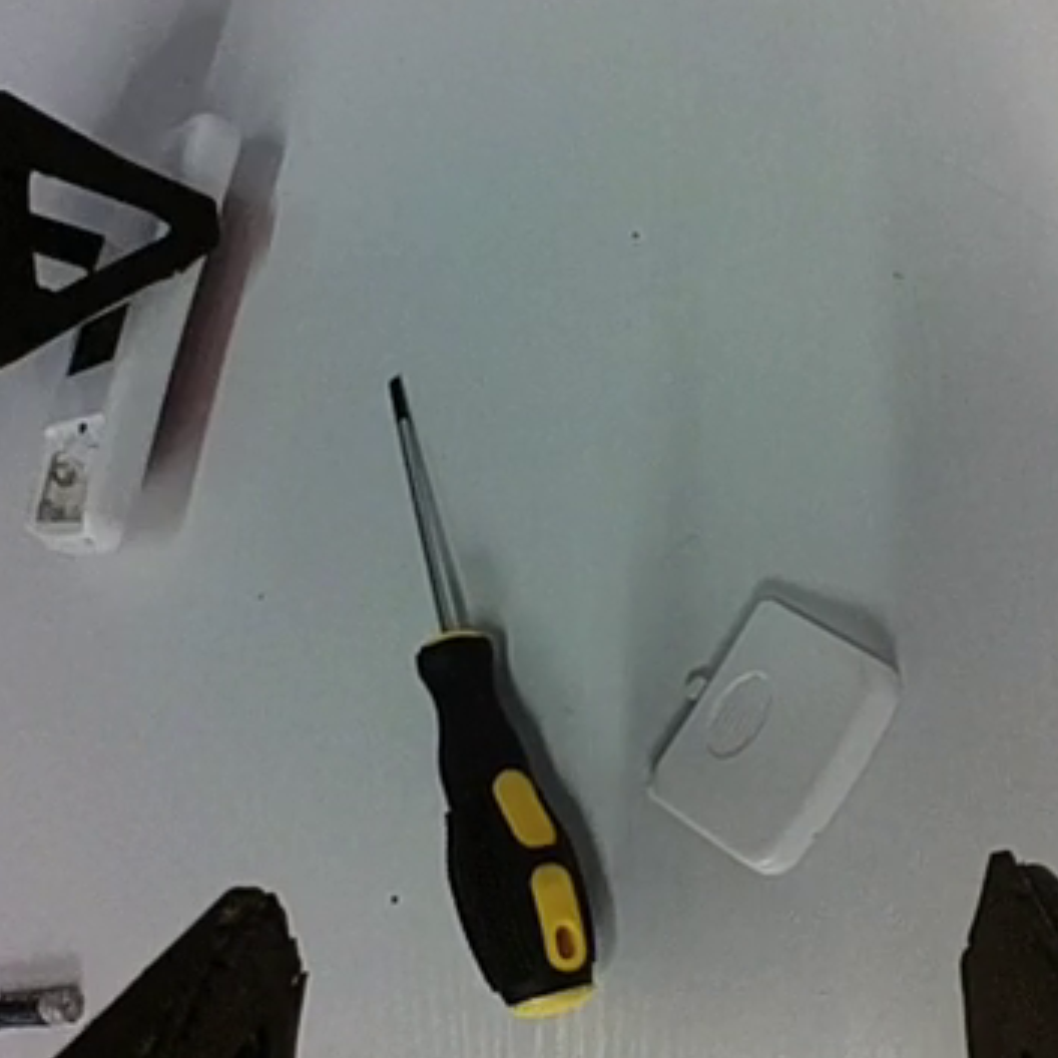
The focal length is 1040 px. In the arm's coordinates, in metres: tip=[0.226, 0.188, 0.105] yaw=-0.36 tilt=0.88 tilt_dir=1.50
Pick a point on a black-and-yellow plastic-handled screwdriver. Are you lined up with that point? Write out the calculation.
Black-and-yellow plastic-handled screwdriver: at (515, 876)
Going straight down, the gripper lands at: (814, 867)
Offset right in the picture ~ -0.055 m
Offset up in the picture ~ 0.001 m
Picture right, in the arm's axes = (cos(yaw), sin(yaw)) = (cos(-0.36), sin(-0.36)) = (0.936, -0.352)
Picture up, in the arm's axes = (-sin(yaw), cos(yaw)) = (0.352, 0.936)
Move = offset right * picture right + offset up * picture up = -0.055 * (0.936, -0.352) + 0.001 * (0.352, 0.936) = (-0.051, 0.020) m
New position = tip + move = (0.226, 0.188) + (-0.051, 0.020) = (0.175, 0.208) m
Distance to move = sqrt((-0.051)**2 + 0.020**2) = 0.055 m
Lined up (within 0.02 m)? 0.055 >= 0.02, so no
